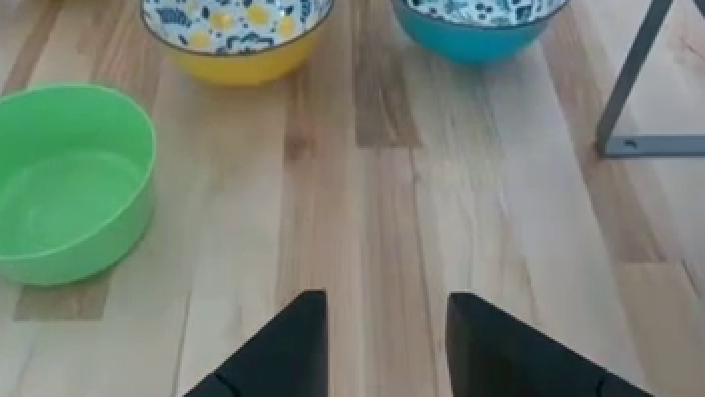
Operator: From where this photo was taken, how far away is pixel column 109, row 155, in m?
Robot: approx. 0.383 m
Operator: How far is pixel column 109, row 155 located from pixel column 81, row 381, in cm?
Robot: approx. 14.0 cm
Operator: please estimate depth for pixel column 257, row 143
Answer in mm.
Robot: approx. 399 mm
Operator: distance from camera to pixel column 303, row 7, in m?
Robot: approx. 0.441 m
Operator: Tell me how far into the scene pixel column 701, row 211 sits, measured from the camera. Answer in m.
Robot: approx. 0.369 m
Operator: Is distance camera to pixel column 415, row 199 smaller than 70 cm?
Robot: yes
